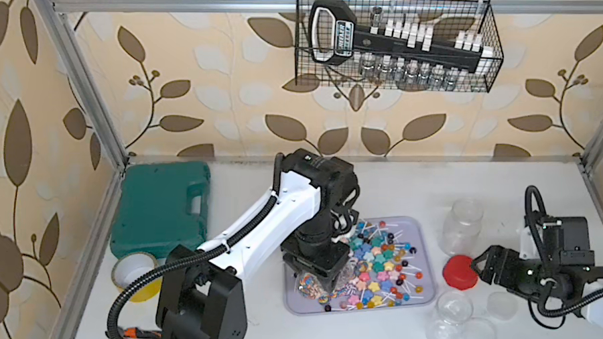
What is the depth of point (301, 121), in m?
1.180
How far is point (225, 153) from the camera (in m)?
1.236
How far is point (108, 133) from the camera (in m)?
1.182
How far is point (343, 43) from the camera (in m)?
0.882
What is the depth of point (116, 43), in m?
1.025
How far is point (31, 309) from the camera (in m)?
0.893
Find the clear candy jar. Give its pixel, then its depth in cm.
(461, 226), 97.5 cm
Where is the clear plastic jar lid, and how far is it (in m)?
(478, 333), 0.950 m
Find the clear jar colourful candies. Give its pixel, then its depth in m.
(454, 308), 0.861 m
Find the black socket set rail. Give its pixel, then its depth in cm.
(335, 31), 86.7 cm
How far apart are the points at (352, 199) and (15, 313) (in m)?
0.635
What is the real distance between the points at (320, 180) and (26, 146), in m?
0.612
